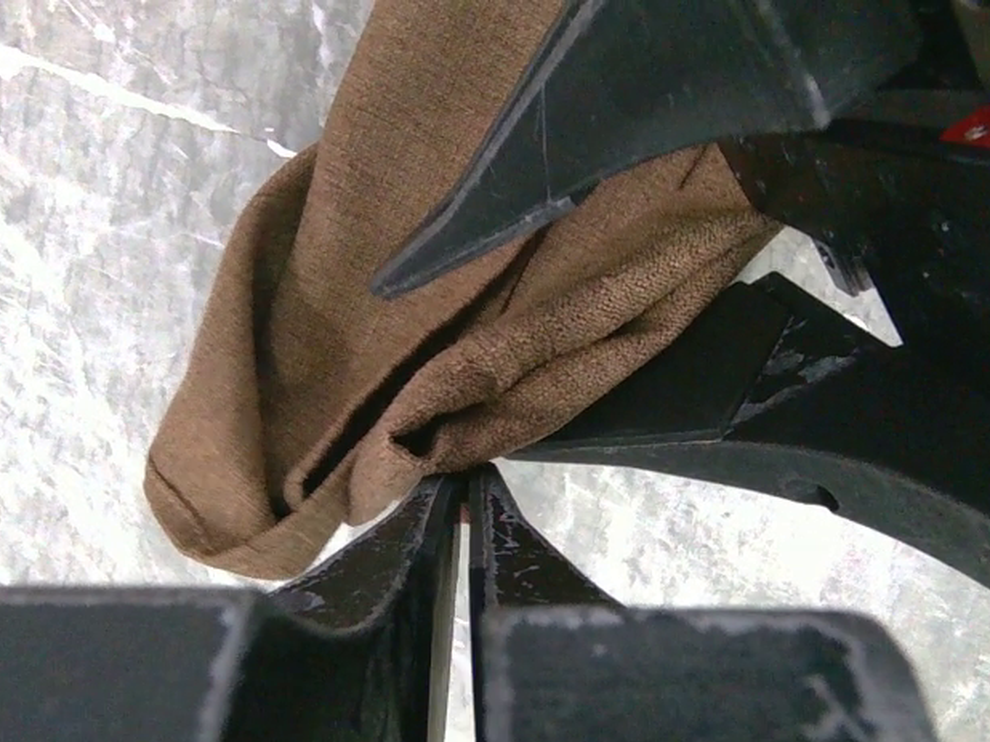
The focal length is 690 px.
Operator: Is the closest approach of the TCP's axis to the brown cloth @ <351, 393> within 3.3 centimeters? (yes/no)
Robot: no
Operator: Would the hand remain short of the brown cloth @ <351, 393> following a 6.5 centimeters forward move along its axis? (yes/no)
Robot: no
